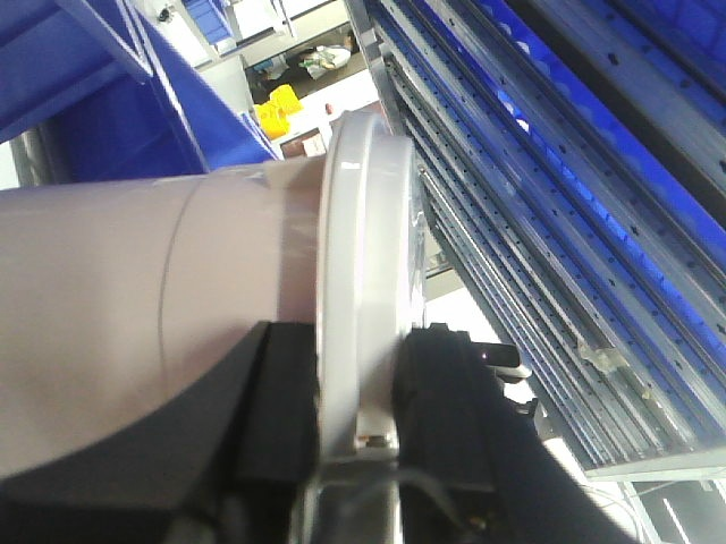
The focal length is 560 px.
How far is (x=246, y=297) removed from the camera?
0.402 feet

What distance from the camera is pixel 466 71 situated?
0.777m

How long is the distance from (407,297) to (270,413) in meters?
0.036

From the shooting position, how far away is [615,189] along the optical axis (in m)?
0.545

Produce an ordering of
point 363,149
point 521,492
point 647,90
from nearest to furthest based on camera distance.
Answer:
point 521,492, point 363,149, point 647,90

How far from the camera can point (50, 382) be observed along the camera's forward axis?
12.7 centimetres

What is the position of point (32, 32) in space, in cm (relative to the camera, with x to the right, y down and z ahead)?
(-24.2, -16.4, 43.0)

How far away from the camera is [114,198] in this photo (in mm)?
147

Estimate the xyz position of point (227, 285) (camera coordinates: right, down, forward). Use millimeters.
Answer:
(-27, 9, 125)

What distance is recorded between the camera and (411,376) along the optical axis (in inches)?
3.72

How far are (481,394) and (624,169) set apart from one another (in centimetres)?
51.2

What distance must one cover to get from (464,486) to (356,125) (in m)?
0.077

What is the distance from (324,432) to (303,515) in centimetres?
1.7

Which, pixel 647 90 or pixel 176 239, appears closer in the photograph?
pixel 176 239

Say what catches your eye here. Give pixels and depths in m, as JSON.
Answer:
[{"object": "white bin", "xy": [137, 307], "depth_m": 0.127}]

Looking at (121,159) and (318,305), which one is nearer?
(318,305)

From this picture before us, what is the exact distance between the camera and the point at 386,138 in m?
0.125

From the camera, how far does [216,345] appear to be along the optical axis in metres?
0.120
